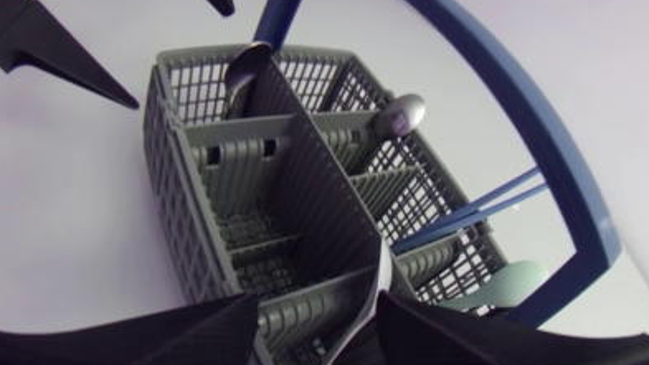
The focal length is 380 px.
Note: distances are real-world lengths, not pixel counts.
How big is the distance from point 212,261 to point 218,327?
0.190 ft

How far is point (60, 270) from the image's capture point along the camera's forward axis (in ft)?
0.689

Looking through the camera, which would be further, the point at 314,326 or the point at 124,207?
the point at 124,207

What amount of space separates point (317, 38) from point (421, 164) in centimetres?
36.4

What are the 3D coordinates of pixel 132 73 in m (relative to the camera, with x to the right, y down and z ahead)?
(-0.203, -0.119, 0.353)

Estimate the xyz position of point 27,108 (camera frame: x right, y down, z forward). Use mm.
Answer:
(-288, -77, 276)

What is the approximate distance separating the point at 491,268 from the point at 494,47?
0.138 meters

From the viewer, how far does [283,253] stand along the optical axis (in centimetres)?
24.2

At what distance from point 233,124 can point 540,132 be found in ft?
0.513

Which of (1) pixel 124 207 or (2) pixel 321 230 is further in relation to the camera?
(1) pixel 124 207

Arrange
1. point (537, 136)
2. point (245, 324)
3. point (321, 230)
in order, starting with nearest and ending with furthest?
point (537, 136), point (245, 324), point (321, 230)

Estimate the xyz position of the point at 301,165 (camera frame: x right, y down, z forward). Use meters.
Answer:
(-0.014, -0.010, 0.220)

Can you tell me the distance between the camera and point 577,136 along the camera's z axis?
58.5 centimetres

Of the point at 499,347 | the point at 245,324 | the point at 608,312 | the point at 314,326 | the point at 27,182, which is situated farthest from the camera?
the point at 608,312

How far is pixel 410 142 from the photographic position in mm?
243

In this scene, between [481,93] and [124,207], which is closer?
[124,207]

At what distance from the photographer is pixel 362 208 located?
0.180 metres

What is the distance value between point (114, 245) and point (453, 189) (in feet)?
0.768

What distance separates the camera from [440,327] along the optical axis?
3.13 inches

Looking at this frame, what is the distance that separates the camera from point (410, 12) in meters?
0.779

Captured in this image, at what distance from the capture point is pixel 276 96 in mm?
233

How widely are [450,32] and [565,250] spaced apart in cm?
45.4

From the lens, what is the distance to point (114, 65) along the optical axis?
351 millimetres
